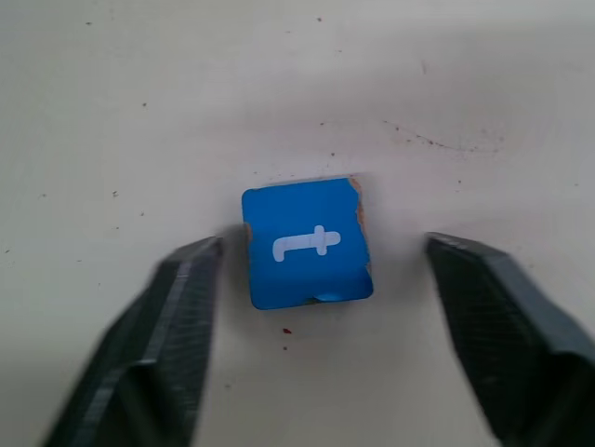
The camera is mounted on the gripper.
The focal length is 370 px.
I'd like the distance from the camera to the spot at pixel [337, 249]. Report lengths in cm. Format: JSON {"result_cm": 9.8}
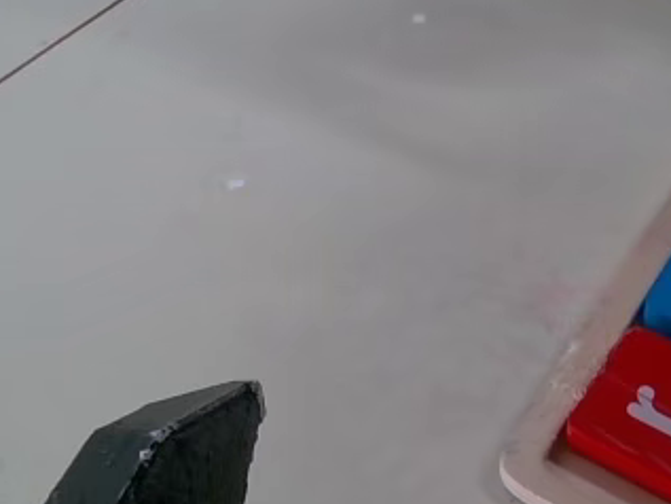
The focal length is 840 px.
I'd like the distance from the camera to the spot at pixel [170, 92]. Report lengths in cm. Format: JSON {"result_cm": 28.6}
